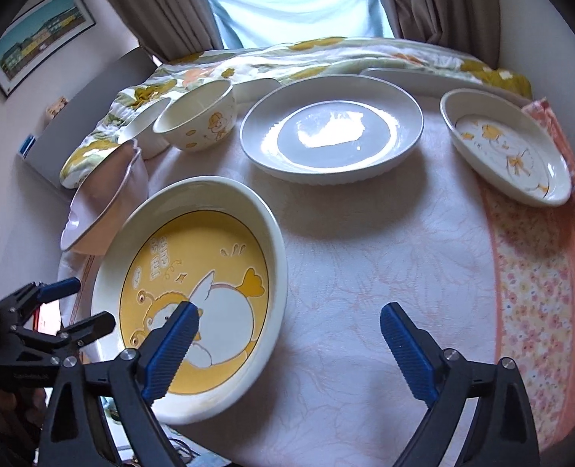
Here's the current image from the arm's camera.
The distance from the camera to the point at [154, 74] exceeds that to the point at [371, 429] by 928mm.
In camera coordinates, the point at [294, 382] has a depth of 125mm.
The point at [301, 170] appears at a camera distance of 209mm.
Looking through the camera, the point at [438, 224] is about 150mm away.
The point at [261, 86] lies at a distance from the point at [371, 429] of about 377mm.
